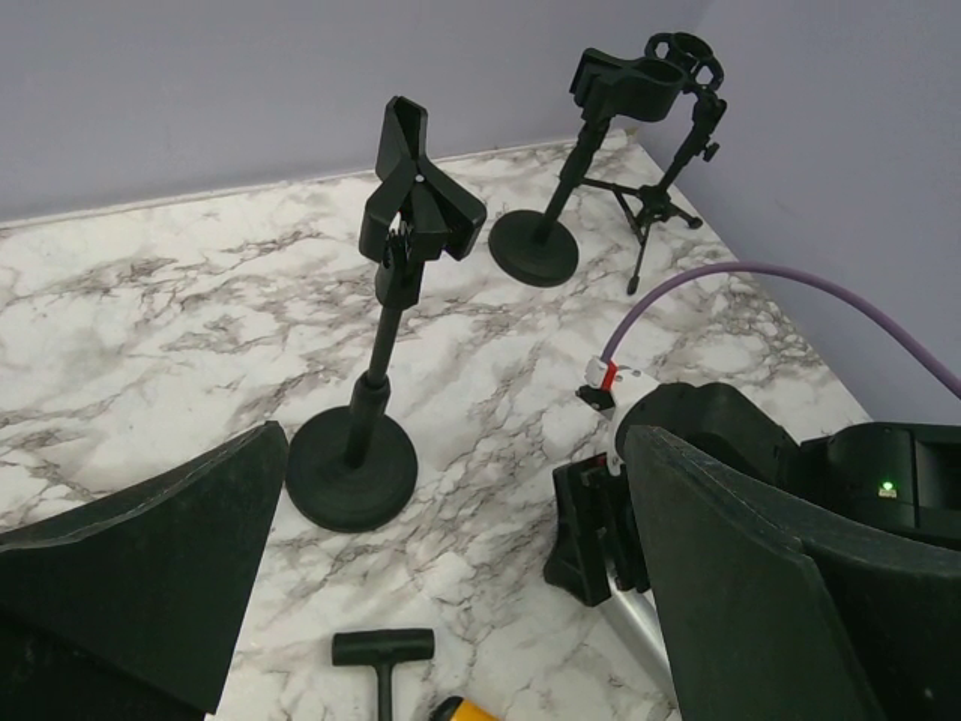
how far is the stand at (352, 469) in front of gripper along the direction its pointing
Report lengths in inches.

Close to 6.4 in.

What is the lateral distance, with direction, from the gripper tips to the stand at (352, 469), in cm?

Around 10.2 cm left.

